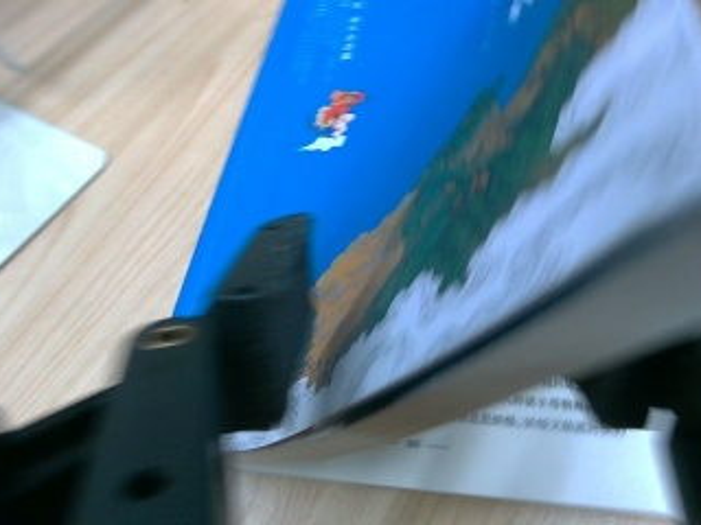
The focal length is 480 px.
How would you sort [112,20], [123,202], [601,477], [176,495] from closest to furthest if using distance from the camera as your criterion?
[176,495]
[601,477]
[123,202]
[112,20]

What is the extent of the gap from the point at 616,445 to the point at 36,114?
336mm

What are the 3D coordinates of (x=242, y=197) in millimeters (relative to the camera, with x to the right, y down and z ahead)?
(-48, -29, 218)

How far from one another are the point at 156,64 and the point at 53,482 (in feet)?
0.915

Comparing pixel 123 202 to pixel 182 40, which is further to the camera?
pixel 182 40

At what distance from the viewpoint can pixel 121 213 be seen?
240mm

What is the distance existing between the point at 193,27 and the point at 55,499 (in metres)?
0.303

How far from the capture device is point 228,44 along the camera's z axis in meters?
0.293

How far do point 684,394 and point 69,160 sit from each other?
0.288m

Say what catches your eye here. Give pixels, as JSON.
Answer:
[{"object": "lifted cover", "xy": [456, 143]}]

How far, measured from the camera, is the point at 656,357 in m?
0.071

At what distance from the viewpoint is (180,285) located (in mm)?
212

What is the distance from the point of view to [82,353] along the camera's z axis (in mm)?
204

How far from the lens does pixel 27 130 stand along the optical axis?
0.282 meters

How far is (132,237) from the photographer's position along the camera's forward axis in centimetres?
23.0

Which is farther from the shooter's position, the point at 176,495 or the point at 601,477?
the point at 601,477

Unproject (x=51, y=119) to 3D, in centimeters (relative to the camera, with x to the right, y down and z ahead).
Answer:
(-16.9, -8.2, 28.6)

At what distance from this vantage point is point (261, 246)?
0.097m
